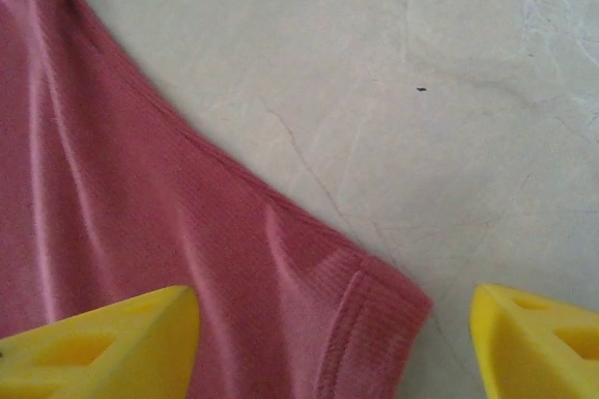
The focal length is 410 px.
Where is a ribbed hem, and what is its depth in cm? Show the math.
Location: (383, 311)
Edges: (333, 324), (407, 356)
Span in the image = sqrt((407 - 333)**2 + (356 - 324)**2) = 81 px
Actual span ~ 2.1 cm
Depth = focal length * actual span / span in the image = 410 * 2.1 / 81 = 10.6 cm
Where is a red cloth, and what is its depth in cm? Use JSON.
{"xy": [122, 205], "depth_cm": 14.3}
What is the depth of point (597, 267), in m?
0.103
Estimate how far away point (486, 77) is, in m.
0.117
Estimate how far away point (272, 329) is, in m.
0.120
